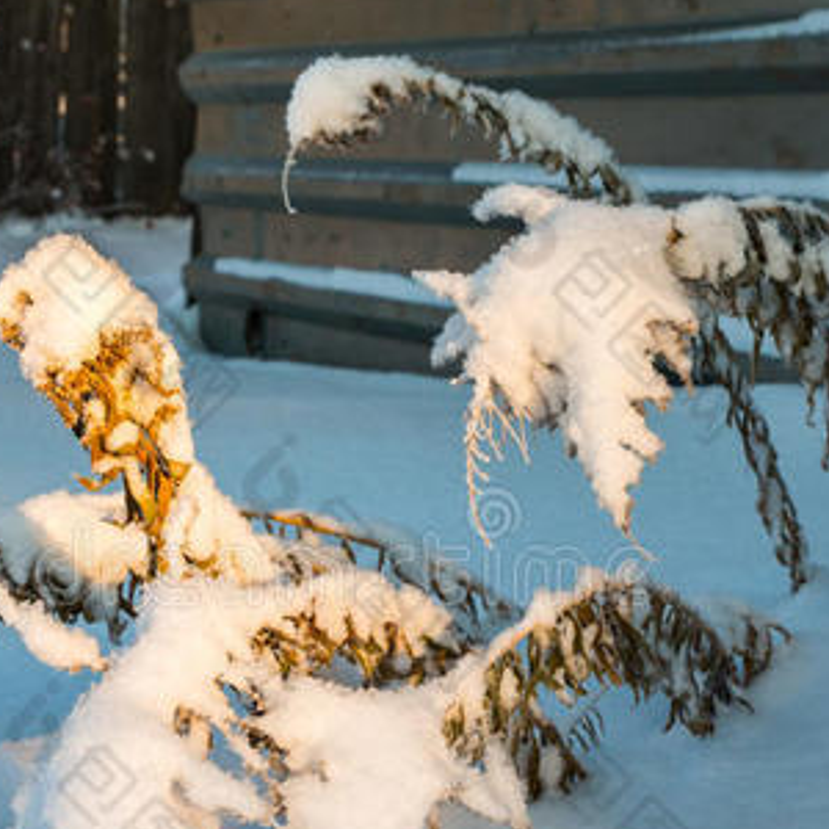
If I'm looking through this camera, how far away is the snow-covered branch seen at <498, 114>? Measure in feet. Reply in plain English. Depth: 4.8 feet.
